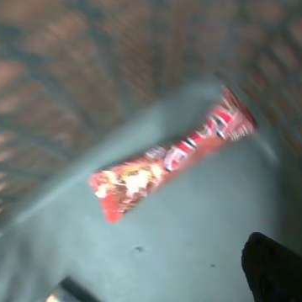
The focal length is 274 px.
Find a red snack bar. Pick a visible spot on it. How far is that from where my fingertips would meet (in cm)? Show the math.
Where the fingertips would meet: pixel (111, 247), depth ~ 9.5 cm
Red snack bar: pixel (171, 159), depth ~ 28.9 cm
Ahead = object depth - fingertip depth = 28.9 - 9.5 = 19.4 cm
Right of the fingertips ~ 6.1 cm
Down from the fingertips ~ -2.5 cm
Straight-line distance = sqrt(ahead**2 + right**2 + down**2) = sqrt(19.4**2 + 6.1**2 + (-2.5)**2) = 20.5 cm
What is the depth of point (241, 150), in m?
0.295
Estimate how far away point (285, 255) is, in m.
0.074
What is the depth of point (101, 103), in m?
0.234
